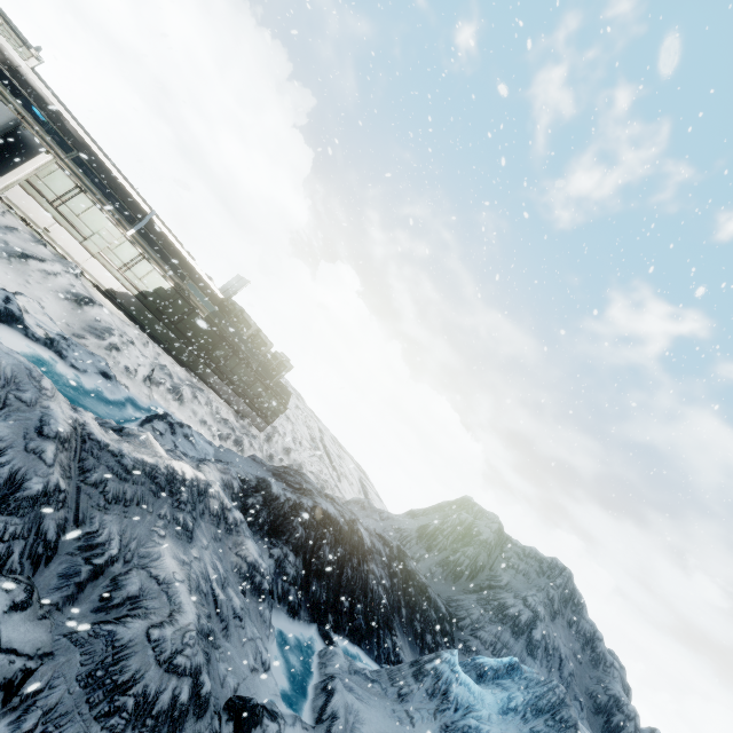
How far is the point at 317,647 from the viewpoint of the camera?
38.5 feet

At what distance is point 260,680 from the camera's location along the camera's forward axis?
26.1ft

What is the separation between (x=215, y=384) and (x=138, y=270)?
7.80 metres

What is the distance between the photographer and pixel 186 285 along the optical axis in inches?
832

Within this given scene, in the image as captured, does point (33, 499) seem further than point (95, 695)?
Yes

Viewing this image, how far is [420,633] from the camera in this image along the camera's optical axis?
19875 millimetres

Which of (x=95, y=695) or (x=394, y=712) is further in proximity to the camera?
(x=394, y=712)

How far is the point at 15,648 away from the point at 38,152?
19.7 m

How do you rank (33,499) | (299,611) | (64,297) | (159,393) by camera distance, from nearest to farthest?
(33,499) → (299,611) → (64,297) → (159,393)

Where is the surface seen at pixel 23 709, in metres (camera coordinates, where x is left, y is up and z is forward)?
(3.83, -3.83, 4.09)

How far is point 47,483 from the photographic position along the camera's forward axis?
17.9 ft

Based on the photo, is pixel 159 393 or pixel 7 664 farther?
pixel 159 393

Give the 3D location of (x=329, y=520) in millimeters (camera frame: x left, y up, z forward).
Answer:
(1616, -6689, 15914)

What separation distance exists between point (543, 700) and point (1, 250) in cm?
2264

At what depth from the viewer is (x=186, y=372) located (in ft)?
71.6

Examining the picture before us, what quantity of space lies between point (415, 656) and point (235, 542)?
45.6 feet

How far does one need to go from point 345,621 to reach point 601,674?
26.2 m

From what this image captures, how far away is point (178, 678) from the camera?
209 inches

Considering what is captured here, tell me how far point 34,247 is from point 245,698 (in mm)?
17553

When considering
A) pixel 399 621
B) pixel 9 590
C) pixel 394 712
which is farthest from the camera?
pixel 399 621

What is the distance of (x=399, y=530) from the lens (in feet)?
108

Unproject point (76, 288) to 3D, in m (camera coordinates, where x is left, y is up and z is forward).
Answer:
(12.11, 3.27, 15.28)

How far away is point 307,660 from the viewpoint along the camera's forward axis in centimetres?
1077
